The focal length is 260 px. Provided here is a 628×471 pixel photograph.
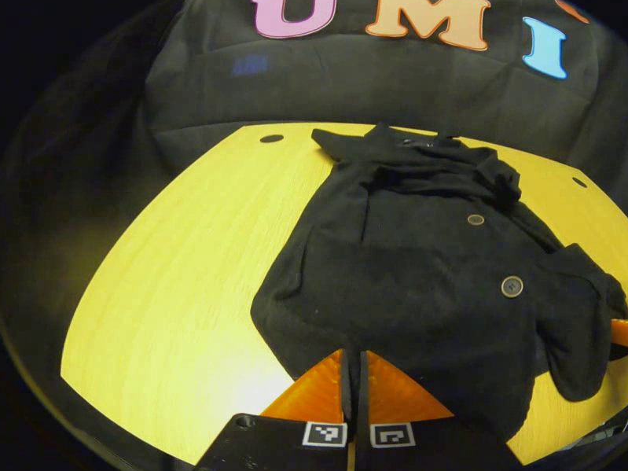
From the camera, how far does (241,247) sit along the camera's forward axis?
250 mm

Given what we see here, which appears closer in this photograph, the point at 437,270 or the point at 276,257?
the point at 437,270

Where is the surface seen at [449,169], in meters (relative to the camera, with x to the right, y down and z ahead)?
(0.173, -0.102, 0.280)

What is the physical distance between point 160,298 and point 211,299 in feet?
0.203

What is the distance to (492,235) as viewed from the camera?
207 mm

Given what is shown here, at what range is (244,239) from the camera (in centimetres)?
25.8

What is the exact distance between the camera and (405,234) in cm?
23.0

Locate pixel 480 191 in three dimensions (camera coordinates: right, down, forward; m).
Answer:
(0.198, -0.065, 0.248)

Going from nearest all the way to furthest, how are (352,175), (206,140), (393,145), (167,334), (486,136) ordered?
(167,334) → (352,175) → (393,145) → (486,136) → (206,140)

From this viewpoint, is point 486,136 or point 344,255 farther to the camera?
point 486,136

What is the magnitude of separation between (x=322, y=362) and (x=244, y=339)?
8.2cm

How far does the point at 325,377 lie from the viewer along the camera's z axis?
0.102 metres

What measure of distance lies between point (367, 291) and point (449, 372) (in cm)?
9.2

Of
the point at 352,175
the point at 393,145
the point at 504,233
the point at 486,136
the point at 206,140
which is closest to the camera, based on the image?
the point at 504,233

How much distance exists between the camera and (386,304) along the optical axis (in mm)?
169

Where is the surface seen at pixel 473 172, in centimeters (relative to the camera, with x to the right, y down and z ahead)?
(20.0, -9.7, 26.4)

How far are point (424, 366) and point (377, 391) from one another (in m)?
0.064

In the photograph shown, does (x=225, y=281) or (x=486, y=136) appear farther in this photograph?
(x=486, y=136)

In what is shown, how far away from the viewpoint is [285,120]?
677mm

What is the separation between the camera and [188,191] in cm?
35.1

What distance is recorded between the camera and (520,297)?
0.144 meters

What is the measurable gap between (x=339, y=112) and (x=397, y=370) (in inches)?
28.11

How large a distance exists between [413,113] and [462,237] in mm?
548
